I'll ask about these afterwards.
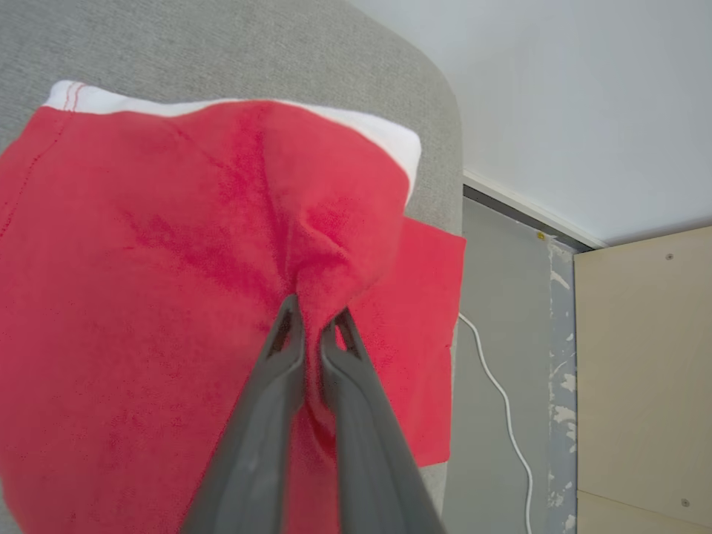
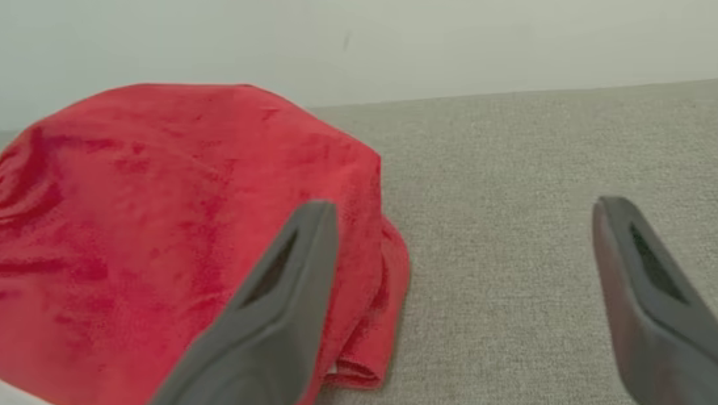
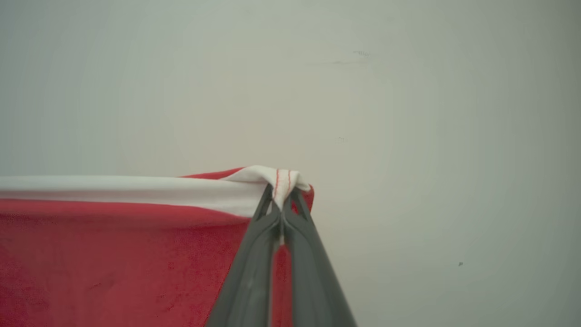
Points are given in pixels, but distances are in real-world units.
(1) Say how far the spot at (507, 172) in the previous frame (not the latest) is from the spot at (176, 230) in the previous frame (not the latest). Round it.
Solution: 20cm
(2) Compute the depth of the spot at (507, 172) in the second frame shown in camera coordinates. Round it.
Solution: It's about 36cm away.
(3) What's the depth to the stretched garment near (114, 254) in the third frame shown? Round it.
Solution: I'd say 19cm.
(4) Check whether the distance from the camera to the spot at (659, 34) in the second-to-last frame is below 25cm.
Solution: No
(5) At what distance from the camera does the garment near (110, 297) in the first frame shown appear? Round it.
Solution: Roughly 15cm.
